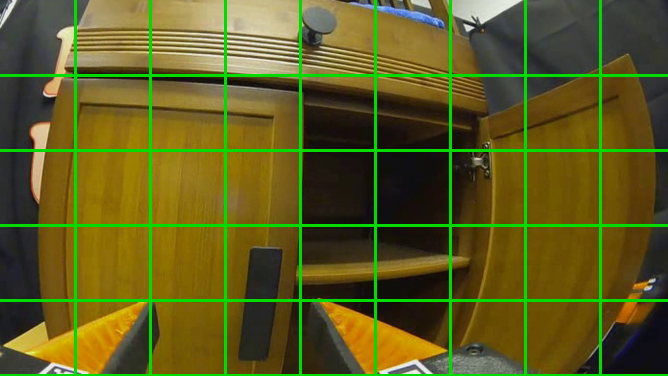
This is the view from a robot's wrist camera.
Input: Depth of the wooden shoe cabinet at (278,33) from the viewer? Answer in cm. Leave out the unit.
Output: 29.8
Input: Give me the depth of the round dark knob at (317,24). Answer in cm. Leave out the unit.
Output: 27.9
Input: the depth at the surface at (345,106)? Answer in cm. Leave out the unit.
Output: 34.1
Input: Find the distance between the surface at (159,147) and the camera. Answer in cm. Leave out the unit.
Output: 25.7
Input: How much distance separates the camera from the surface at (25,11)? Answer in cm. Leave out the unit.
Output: 47.6
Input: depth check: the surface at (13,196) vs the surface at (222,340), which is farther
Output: surface at (13,196)
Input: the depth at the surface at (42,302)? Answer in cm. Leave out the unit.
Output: 20.2
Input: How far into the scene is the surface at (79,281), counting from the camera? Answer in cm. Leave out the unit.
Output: 22.4
